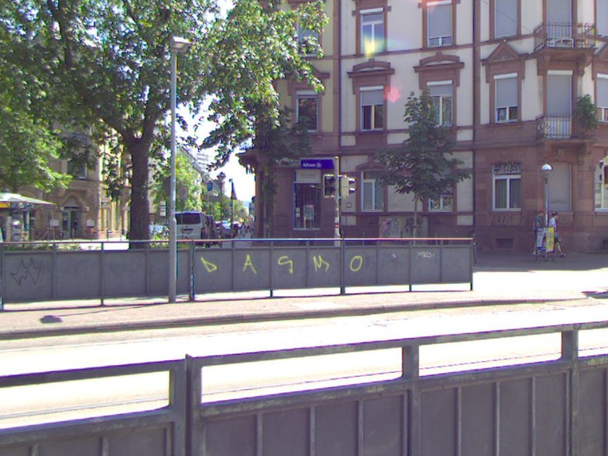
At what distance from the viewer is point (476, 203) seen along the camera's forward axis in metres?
31.1

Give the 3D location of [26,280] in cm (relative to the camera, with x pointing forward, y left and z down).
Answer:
(1092, 412, 75)

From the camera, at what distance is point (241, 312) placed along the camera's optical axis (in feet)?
33.7

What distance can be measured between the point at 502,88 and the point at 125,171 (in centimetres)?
1736

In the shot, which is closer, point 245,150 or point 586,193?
point 586,193

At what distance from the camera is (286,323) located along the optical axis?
1001 cm

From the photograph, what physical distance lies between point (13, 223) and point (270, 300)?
39104 mm

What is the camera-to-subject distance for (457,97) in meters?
31.6

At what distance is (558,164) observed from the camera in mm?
29684

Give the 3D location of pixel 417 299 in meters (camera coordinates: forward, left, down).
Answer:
(11.59, -1.89, 1.13)

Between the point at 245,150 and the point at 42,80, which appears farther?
the point at 245,150

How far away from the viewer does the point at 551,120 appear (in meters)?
29.6

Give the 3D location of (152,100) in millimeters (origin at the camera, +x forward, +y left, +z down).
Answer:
(18581, 3889, -3167)

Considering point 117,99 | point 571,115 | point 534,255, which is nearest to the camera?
point 117,99

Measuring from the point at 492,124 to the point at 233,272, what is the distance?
69.7 feet

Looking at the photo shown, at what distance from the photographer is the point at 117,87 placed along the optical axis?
69.0 feet

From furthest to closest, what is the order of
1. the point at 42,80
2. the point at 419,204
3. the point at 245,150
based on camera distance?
the point at 245,150 → the point at 419,204 → the point at 42,80

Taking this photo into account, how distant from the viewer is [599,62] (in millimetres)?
29887

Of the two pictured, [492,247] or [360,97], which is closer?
[492,247]

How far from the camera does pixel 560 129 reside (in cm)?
2934

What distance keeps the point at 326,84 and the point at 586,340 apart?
1069 inches

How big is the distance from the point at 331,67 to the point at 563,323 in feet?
85.8

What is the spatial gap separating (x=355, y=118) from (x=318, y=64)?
10.5 ft
